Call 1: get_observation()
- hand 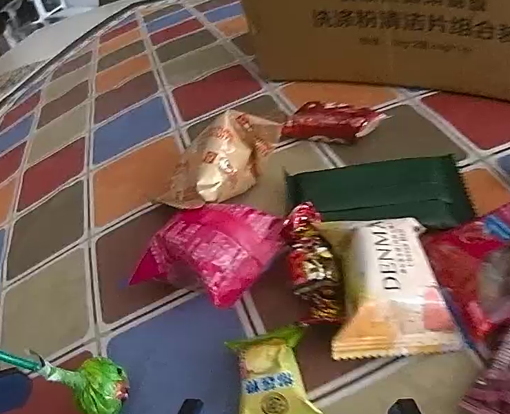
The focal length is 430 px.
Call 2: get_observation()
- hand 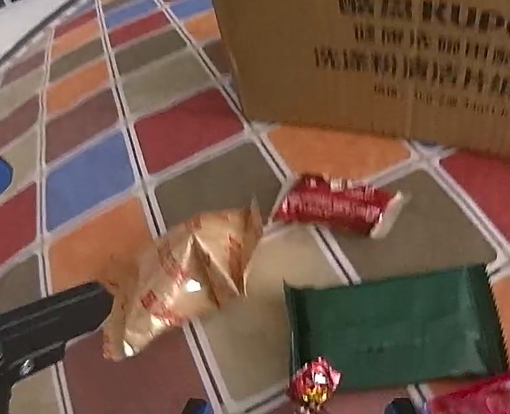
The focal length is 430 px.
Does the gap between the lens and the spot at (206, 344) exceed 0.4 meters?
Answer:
No
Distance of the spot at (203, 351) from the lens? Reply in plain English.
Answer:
Somewhere near 0.178 meters.
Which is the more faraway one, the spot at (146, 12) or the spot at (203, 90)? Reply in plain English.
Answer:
The farther one is the spot at (146, 12).
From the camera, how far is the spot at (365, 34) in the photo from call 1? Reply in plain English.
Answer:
I'd estimate 0.258 meters.
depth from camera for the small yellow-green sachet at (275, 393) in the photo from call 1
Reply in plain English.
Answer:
Around 0.137 meters.
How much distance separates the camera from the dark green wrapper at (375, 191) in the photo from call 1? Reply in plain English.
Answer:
0.197 meters from the camera.
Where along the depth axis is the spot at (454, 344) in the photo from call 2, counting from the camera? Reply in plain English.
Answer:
About 0.147 meters from the camera.
